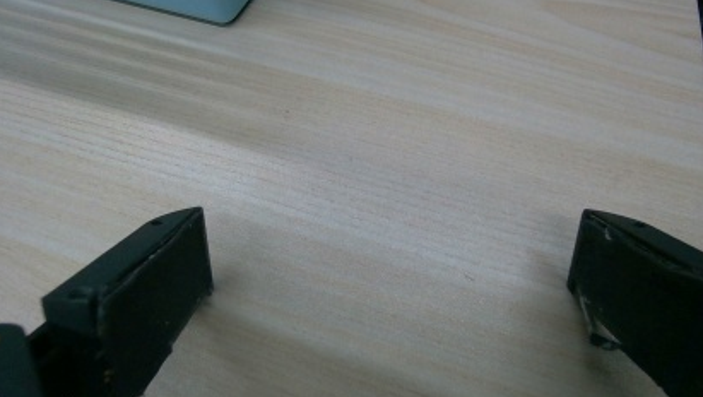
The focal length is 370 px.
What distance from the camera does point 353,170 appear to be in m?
0.111

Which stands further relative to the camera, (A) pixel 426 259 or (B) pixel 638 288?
(A) pixel 426 259

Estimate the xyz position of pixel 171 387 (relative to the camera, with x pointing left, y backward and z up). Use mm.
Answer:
(42, -86, -44)

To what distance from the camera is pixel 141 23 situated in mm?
142

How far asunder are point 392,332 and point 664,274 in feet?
0.182

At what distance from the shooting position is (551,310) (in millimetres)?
92

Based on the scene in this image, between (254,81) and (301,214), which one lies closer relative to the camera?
(301,214)

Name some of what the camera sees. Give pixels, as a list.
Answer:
- basket [187, 5]

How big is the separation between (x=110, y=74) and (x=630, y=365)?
6.97 inches

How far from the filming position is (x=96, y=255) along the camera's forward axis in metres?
0.101

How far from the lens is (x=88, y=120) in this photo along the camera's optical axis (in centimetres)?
12.2

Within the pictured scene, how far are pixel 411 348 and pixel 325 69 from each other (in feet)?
0.308

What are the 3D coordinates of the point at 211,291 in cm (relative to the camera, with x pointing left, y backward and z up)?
(3.6, -9.6, -2.4)

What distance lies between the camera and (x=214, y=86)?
0.127 meters

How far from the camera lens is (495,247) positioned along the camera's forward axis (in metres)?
0.100

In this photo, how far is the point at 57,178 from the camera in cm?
11.2

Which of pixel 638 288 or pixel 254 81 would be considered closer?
pixel 638 288

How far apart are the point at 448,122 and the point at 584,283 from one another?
61mm
